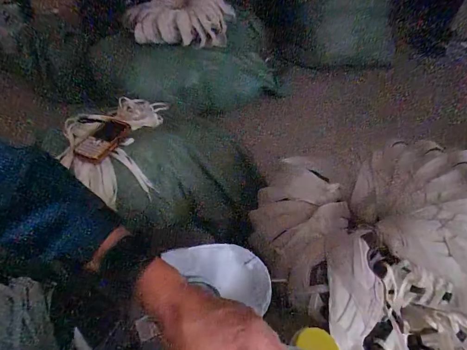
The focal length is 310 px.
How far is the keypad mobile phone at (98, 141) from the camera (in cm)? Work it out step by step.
Edge pixels: (82, 157), (126, 123)
Physical span parallel to the image plane ≈ 11.7 cm
Span in pixels = √((126 - 82)² + (157 - 123)²) = 56 px
Distance = focal length · physical span / span in pixels = 310 · 11.7 / 56 = 64.8 cm
